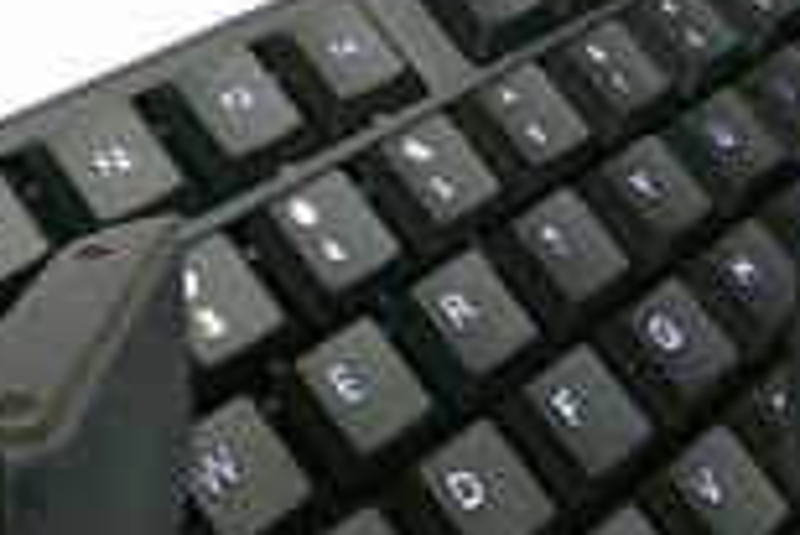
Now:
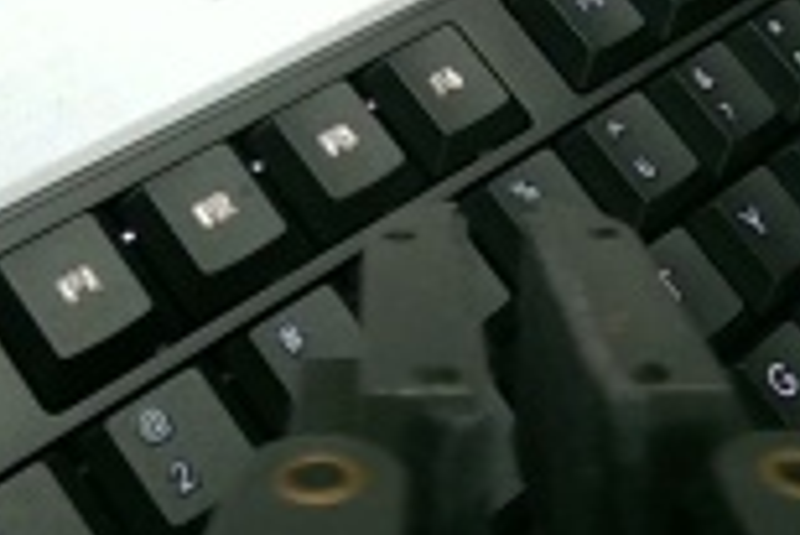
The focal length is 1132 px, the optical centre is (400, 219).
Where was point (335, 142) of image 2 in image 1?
[234, 103]
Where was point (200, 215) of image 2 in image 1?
[98, 166]
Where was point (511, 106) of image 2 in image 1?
[408, 74]
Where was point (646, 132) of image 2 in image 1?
[539, 101]
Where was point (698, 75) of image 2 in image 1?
[593, 50]
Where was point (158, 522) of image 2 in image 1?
hidden
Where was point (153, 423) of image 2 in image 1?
hidden
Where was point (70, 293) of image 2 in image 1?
out of view
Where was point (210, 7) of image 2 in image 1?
out of view
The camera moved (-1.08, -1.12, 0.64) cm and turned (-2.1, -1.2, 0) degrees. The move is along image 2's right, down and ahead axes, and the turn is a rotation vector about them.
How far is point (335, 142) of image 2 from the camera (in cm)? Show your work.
In image 1: (234, 103)
Lens distortion: small
Corrected for the turn = (234, 103) rotated by (2.1, 1.2, 0) degrees = (257, 61)
Shift in y = 61 - 142 = -81 px
Pixels from centre = 61 - 219 = -158 px
Depth = (focal length * move down - pixels from centre * move ahead) / shift = (1132 * (-1.12) - (-158) * 0.64) / (-81) = (-1267.84 - (-101.12)) / (-81) = -1166.72 / (-81) = 14.4 cm
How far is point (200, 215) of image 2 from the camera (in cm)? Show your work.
In image 1: (98, 166)
Lens distortion: small
Corrected for the turn = (98, 166) rotated by (2.1, 1.2, 0) degrees = (123, 125)
Shift in y = 125 - 215 = -90 px
Pixels from centre = 125 - 219 = -94 px
Depth = (focal length * move down - pixels from centre * move ahead) / shift = (1132 * (-1.12) - (-94) * 0.64) / (-90) = (-1267.84 - (-60.16)) / (-90) = -1207.68 / (-90) = 13.4 cm
